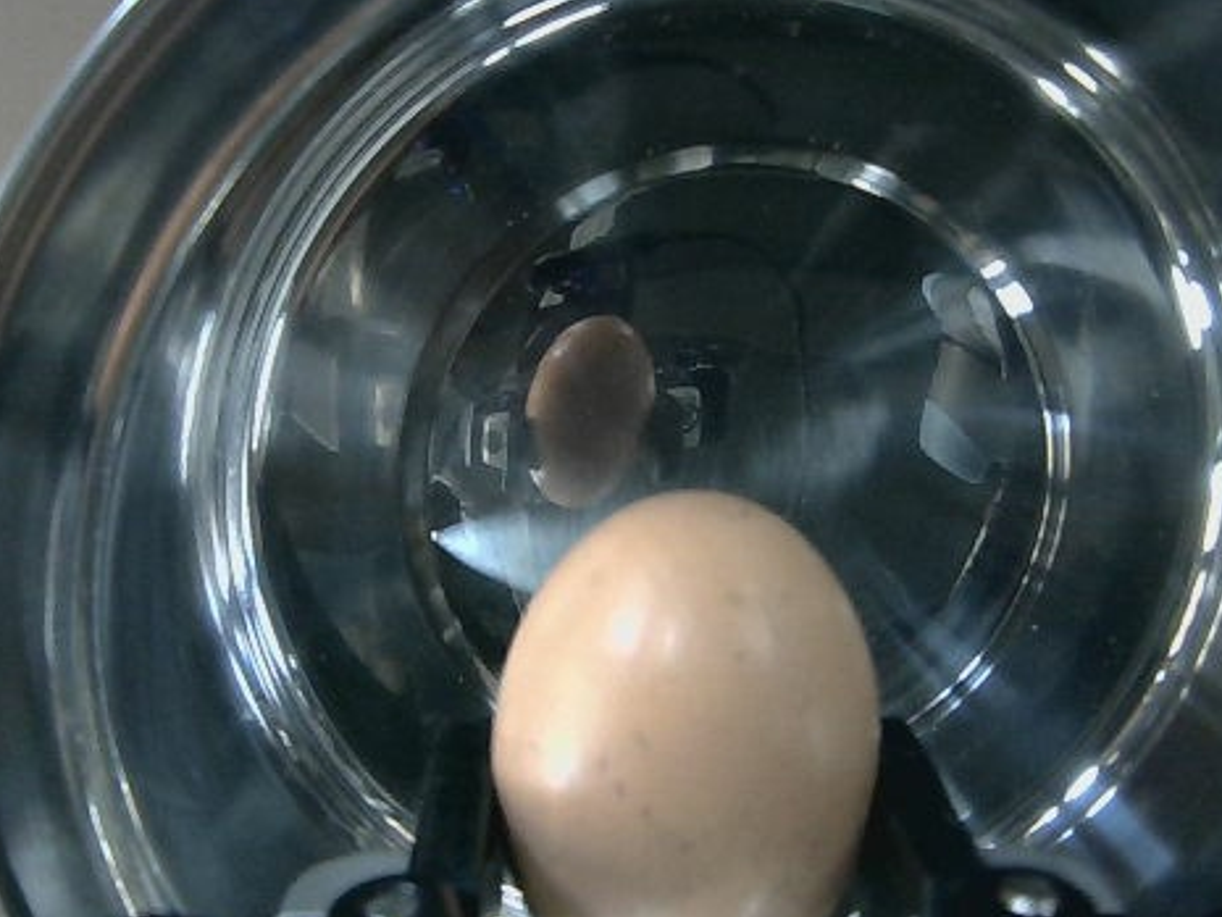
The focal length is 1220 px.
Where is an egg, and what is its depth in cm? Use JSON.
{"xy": [684, 758], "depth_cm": 12.4}
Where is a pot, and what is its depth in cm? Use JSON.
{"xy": [947, 74], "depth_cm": 21.5}
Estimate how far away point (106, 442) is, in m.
0.163
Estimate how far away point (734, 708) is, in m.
0.125
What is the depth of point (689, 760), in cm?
12.4
